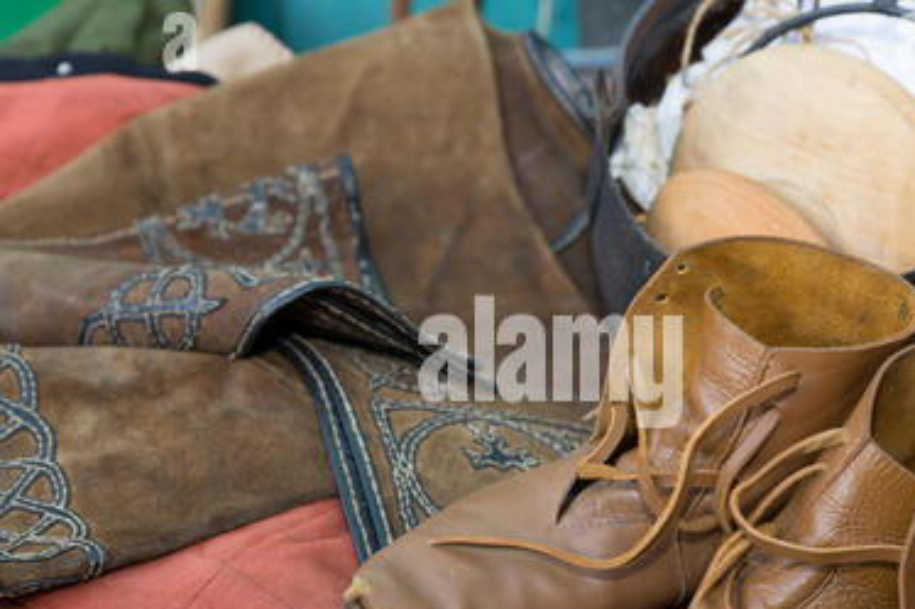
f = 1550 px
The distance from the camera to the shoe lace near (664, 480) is 69 cm.
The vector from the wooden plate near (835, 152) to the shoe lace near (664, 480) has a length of 23 cm.
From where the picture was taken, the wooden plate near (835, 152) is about 82 cm away.
